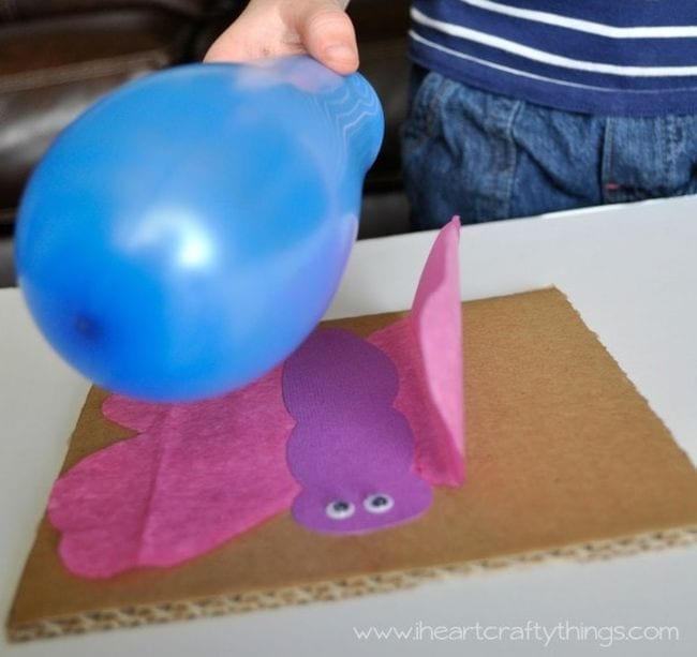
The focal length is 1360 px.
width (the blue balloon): 6.6 inches.
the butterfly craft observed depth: 26.4 inches.
